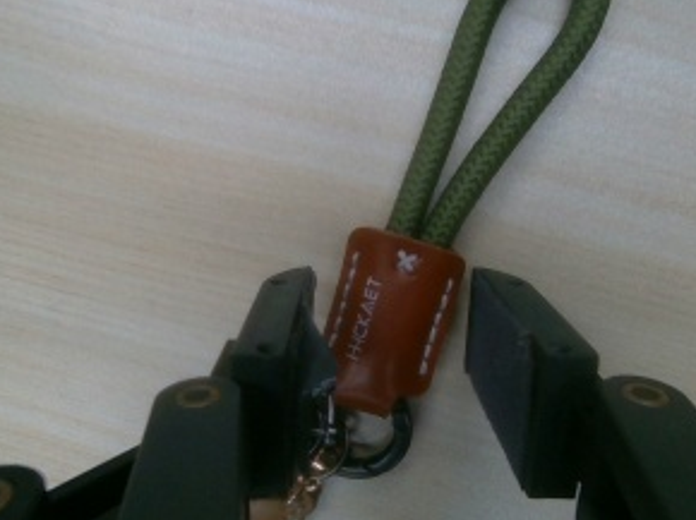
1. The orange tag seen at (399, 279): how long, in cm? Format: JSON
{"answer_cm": 3.3}
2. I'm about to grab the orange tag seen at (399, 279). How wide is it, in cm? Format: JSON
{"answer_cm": 2.1}
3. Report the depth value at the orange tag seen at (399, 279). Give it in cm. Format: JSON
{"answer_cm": 10.0}
